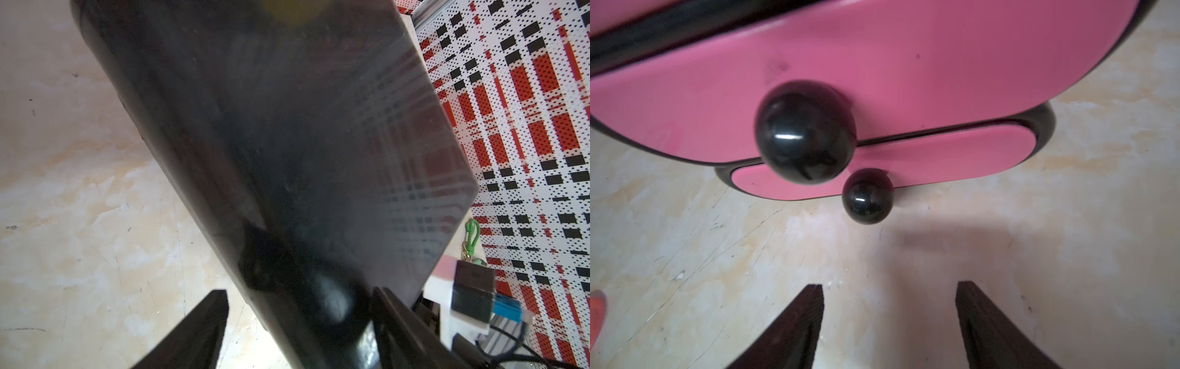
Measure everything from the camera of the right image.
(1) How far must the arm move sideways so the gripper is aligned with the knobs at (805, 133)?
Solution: Roughly 2.5 centimeters to the left for the knobs at (805, 133).
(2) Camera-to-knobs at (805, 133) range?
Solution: 6.2 centimeters from the camera.
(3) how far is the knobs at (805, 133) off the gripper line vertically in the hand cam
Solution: Jog 7.2 centimeters up.
